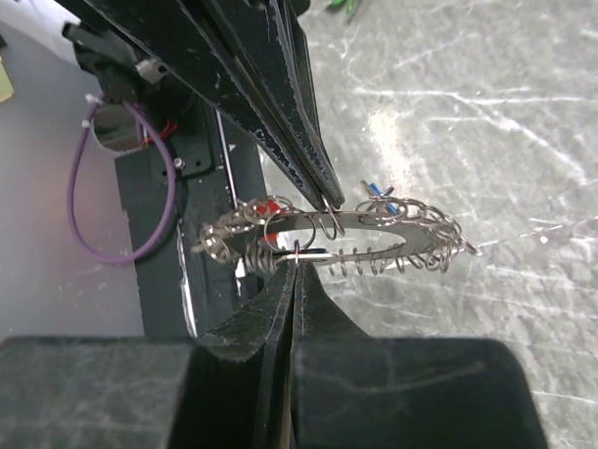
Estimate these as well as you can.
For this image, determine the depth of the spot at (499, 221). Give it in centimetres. 37.0 centimetres.
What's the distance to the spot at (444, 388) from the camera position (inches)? 1.2 inches.
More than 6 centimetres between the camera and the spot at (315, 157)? Yes.
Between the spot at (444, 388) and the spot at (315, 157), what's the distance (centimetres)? 11.2 centimetres.
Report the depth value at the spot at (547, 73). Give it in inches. 15.3 inches.
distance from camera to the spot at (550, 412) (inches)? 13.1 inches.
